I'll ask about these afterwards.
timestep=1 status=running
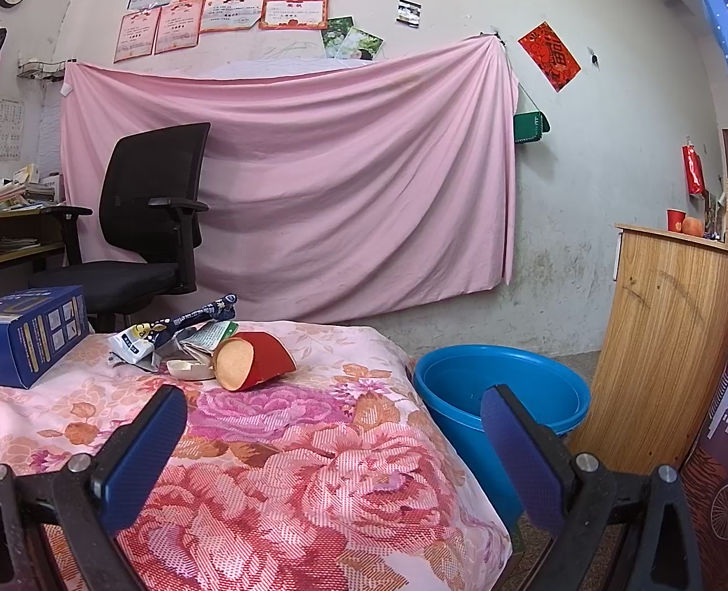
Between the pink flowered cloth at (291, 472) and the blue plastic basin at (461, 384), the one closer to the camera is the pink flowered cloth.
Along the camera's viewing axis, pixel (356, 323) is 1.380 meters out.
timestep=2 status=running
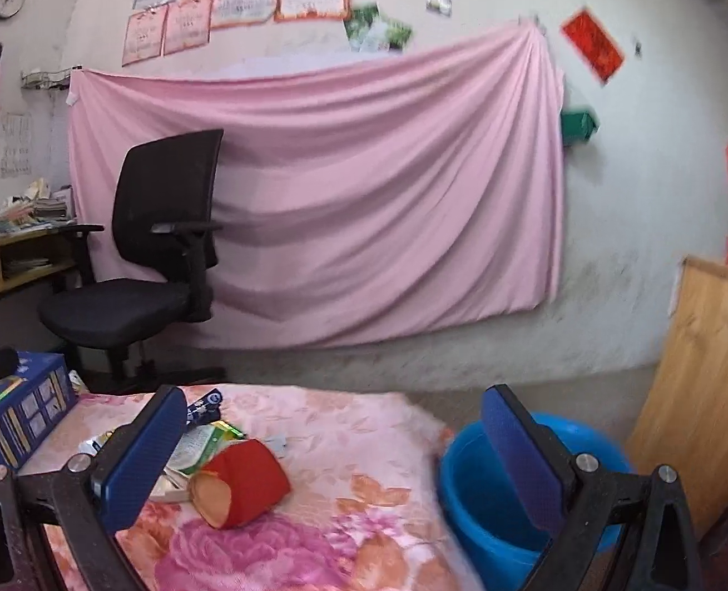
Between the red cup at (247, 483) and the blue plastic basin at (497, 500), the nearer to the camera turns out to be the red cup.
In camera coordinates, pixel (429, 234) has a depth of 1.128 meters.
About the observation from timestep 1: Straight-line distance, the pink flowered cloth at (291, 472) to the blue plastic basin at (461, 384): 0.441 meters.
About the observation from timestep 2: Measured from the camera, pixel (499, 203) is 1.097 meters away.
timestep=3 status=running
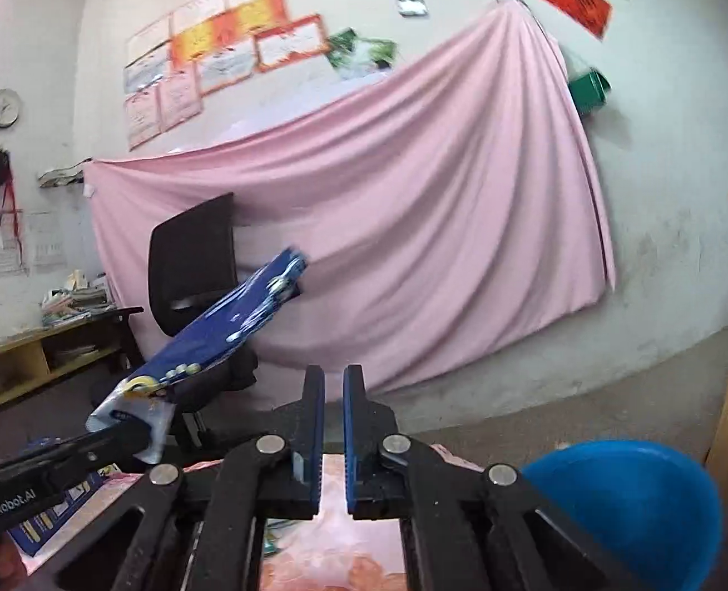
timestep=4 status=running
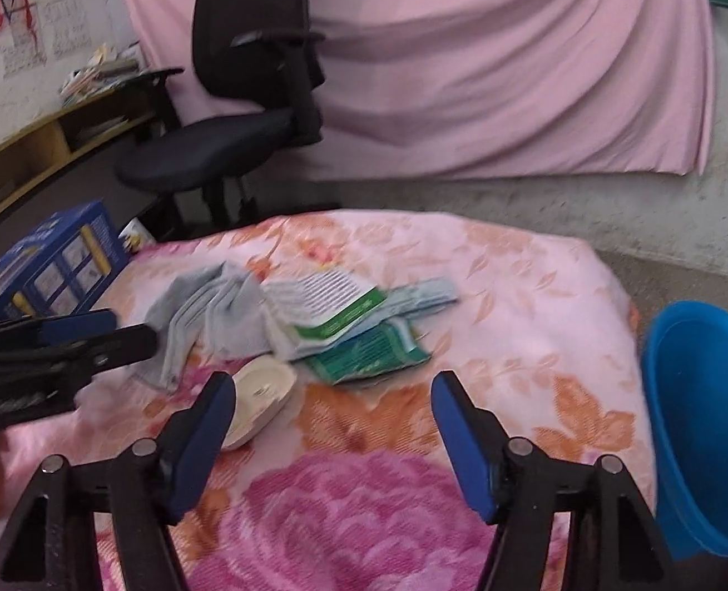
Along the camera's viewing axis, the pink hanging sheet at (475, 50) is 0.704 meters out.
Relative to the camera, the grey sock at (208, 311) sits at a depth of 0.174 meters.
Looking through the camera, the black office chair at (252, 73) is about 0.762 meters away.
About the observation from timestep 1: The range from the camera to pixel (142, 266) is 0.873 meters.
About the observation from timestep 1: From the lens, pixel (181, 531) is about 0.125 meters away.
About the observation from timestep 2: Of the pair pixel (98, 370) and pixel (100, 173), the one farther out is pixel (98, 370).
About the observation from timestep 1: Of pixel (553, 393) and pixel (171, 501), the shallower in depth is pixel (171, 501).
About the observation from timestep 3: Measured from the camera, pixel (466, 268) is 1.033 meters away.
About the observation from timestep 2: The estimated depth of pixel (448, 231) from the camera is 1.114 meters.
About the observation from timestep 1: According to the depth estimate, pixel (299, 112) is 1.100 meters from the camera.
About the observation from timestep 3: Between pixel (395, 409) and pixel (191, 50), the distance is 1.695 meters.
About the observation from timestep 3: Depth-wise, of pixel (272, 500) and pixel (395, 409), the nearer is pixel (272, 500).
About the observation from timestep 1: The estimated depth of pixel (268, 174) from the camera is 1.151 meters.
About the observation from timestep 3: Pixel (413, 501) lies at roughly 0.063 meters from the camera.
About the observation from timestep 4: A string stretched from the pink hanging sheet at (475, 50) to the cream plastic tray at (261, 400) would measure 0.960 meters.
